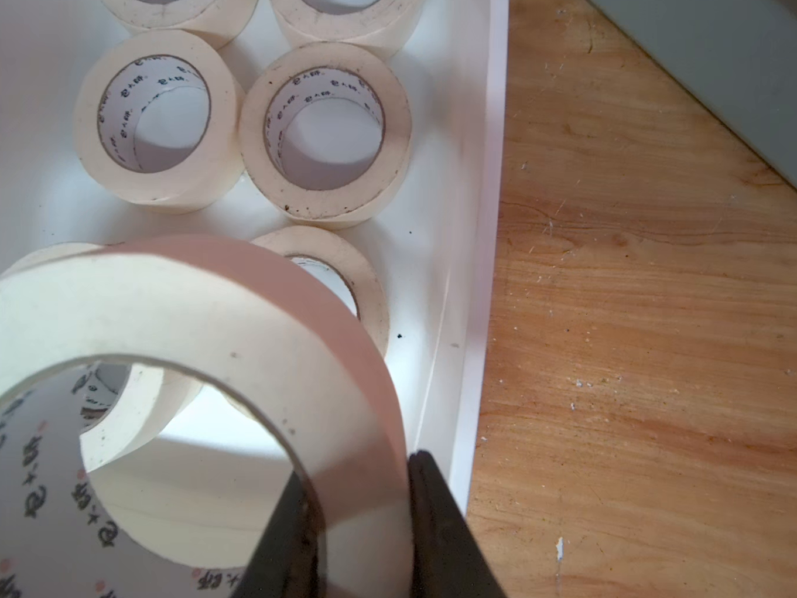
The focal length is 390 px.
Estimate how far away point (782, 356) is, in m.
0.259
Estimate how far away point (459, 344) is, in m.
0.194
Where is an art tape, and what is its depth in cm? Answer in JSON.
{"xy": [171, 179], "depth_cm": 26.3}
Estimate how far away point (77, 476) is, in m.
0.109
